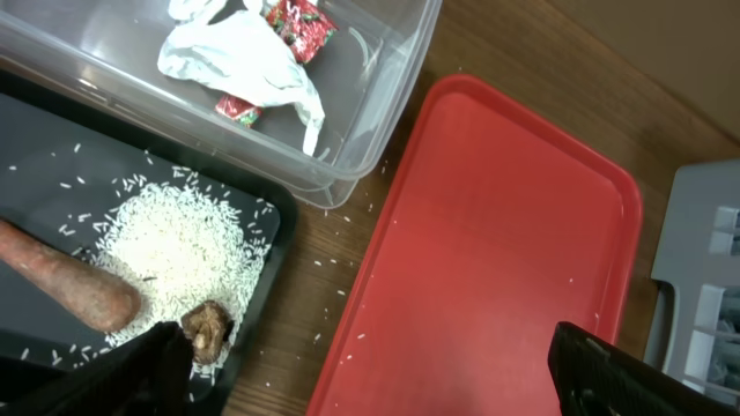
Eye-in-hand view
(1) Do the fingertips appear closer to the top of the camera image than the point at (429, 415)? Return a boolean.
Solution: true
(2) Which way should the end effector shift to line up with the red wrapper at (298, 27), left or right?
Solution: left
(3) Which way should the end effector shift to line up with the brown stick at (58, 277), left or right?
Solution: left
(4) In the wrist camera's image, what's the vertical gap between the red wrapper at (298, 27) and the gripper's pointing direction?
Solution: up by 7.1 centimeters
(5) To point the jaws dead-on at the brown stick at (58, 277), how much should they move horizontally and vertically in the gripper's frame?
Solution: left by 20.6 centimeters; down by 7.7 centimeters
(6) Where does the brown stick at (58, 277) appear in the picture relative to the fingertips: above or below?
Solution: above
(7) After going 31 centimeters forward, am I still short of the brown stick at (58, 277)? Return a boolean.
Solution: false
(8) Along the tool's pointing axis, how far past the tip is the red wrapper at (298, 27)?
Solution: 27.4 centimeters
